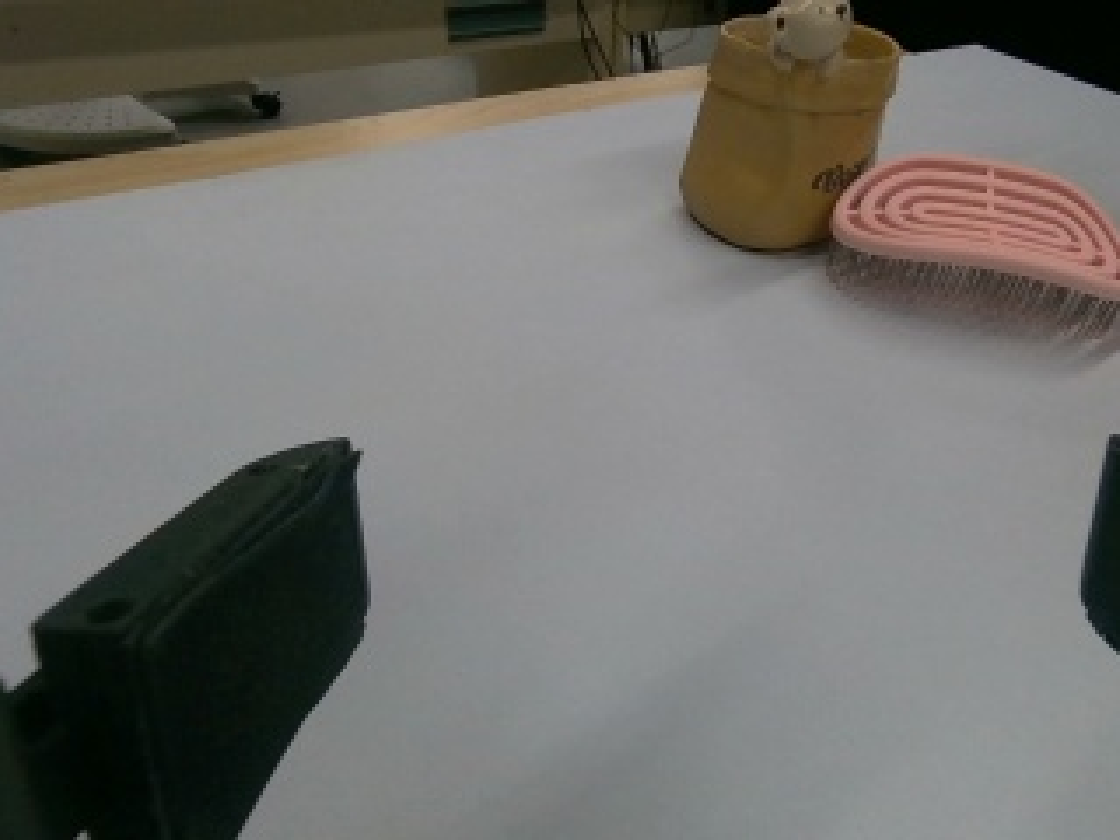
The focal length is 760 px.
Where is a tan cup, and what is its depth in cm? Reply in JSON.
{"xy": [785, 134], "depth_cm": 29.2}
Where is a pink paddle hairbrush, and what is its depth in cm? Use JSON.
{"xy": [974, 239], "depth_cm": 28.4}
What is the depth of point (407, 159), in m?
0.369
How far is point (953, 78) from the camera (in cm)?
55.7
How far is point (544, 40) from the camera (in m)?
1.543
